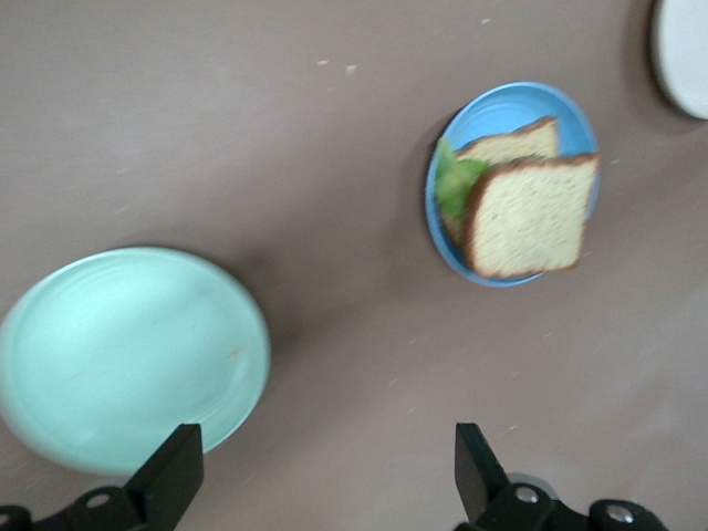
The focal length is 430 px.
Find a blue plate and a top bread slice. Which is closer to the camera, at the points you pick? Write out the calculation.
Blue plate: pixel (512, 105), depth ≈ 42.6 cm
Top bread slice: pixel (527, 205), depth ≈ 36.8 cm
Comparison: 36.8 < 42.6
Closer: top bread slice
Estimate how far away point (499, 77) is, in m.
0.420
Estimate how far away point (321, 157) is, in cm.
37.9
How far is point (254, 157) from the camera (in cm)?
36.1
